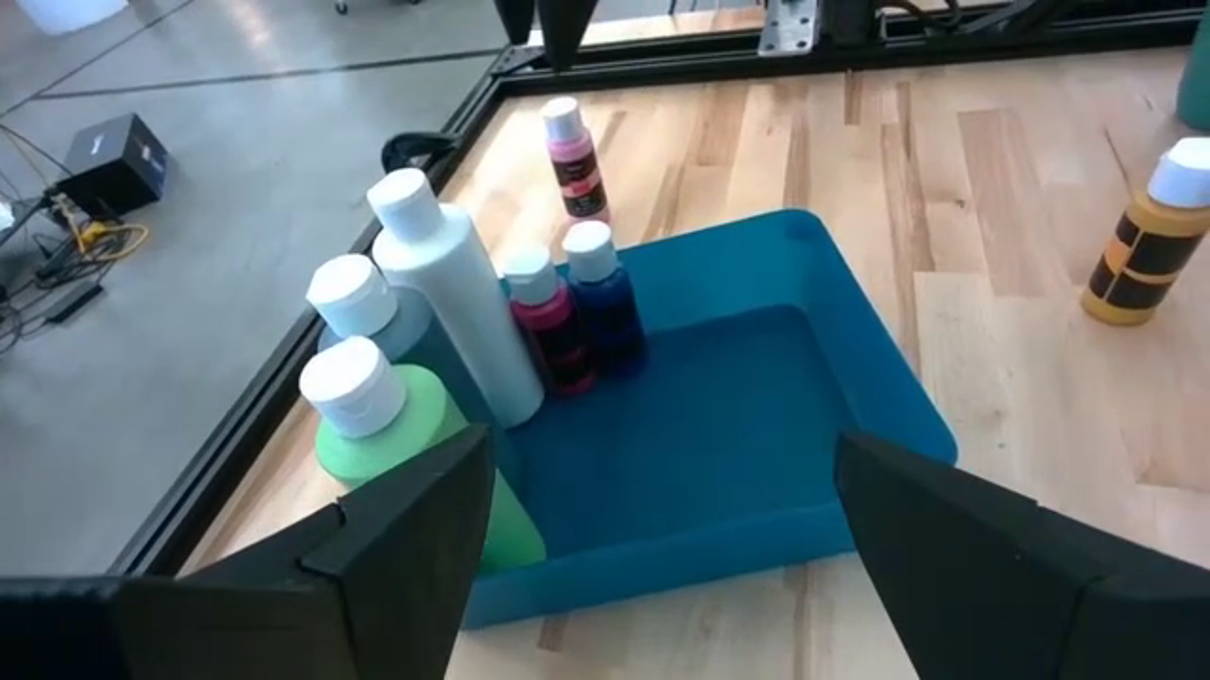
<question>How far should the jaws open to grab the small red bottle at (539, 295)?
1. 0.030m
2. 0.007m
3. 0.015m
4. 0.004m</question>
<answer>1</answer>
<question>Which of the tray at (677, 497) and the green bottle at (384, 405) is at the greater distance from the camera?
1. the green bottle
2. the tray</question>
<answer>2</answer>
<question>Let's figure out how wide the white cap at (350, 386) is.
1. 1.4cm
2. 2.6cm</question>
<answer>2</answer>
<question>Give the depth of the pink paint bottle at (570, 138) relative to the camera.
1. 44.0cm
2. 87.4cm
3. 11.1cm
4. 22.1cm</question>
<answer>1</answer>
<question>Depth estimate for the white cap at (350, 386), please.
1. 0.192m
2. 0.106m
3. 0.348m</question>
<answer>1</answer>
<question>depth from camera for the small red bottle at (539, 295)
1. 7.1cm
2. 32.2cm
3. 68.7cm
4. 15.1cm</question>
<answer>2</answer>
